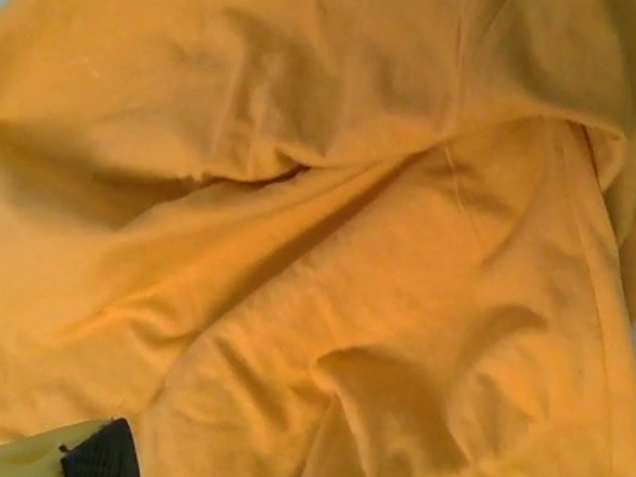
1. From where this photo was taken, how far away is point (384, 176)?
10.7 inches
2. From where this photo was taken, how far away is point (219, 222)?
11.4 inches
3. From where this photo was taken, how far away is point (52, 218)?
12.5 inches
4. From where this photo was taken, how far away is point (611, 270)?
8.4 inches
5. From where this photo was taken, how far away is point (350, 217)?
11.0 inches
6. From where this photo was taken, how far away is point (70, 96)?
13.7 inches
